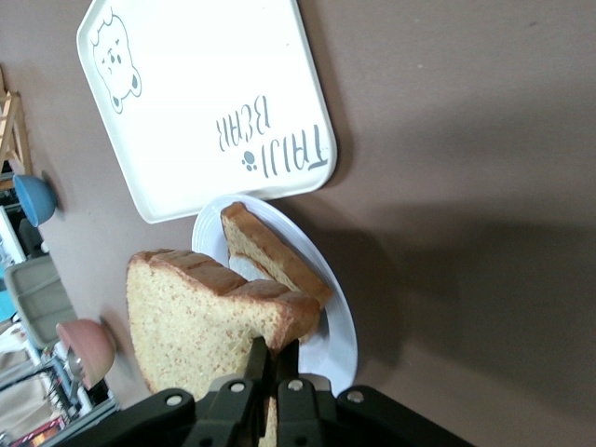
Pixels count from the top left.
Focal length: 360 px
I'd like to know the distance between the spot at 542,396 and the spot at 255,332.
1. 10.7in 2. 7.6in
2
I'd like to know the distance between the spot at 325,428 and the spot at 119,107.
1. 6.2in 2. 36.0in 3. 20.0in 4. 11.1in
3
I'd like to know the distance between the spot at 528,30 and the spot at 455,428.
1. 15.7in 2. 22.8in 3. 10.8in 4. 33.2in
3
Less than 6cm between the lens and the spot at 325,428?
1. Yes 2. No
2
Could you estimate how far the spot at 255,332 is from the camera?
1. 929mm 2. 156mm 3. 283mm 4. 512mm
2
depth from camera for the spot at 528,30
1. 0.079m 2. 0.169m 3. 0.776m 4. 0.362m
2
